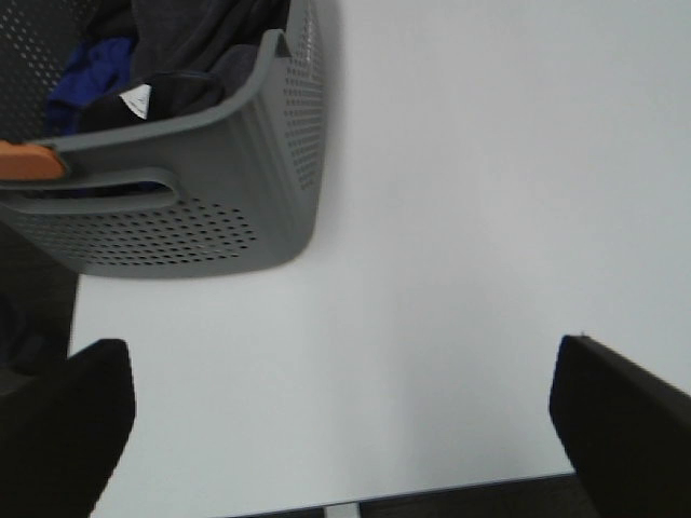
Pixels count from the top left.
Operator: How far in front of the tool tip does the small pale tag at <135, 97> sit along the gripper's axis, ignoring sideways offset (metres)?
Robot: about 0.336m
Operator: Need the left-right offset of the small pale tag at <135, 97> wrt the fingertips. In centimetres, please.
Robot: left: 16.0cm
